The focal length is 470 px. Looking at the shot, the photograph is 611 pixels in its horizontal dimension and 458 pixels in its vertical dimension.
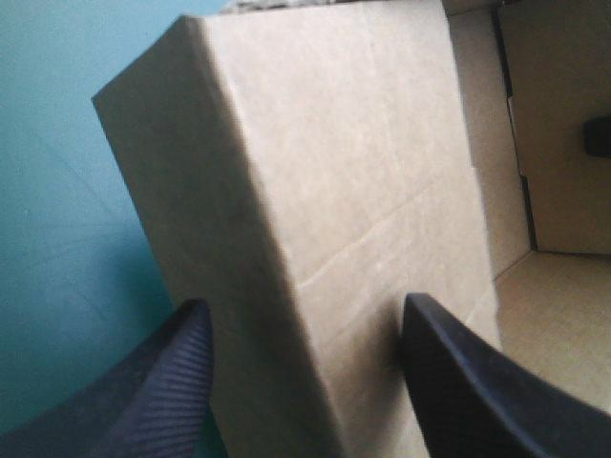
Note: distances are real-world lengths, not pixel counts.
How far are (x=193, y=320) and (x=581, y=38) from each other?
282 millimetres

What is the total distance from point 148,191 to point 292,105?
2.20 inches

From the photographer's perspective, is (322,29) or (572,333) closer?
(322,29)

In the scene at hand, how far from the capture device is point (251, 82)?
0.302 ft

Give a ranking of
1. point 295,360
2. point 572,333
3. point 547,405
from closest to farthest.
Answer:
1. point 547,405
2. point 295,360
3. point 572,333

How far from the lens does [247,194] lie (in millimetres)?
93

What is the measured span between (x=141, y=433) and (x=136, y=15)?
0.335 m

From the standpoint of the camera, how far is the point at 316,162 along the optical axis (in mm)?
106

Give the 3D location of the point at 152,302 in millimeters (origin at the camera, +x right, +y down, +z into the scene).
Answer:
(-94, 62, 299)

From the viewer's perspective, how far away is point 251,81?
0.302 ft

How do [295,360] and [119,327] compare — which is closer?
[295,360]

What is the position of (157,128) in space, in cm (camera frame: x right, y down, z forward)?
(-3.5, -1.8, 11.3)

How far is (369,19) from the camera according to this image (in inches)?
5.13

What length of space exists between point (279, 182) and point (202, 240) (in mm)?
33

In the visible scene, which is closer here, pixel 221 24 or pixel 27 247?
pixel 221 24

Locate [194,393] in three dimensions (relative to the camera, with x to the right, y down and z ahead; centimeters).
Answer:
(-2.3, 4.1, 10.3)

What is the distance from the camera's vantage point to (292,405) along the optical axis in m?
0.114

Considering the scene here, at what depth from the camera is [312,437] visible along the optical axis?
112 mm

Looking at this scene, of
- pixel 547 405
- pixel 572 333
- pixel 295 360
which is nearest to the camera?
pixel 547 405

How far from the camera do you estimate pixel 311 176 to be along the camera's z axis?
0.104 m

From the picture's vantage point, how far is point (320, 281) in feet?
0.341

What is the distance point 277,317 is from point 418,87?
0.299 ft

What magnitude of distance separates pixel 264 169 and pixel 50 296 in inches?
9.42
